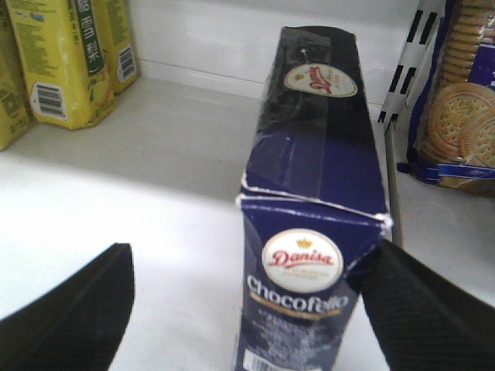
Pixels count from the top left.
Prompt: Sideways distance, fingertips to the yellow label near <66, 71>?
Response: Around 6 inches to the left.

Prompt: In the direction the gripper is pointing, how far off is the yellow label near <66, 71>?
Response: Something like 8 inches.

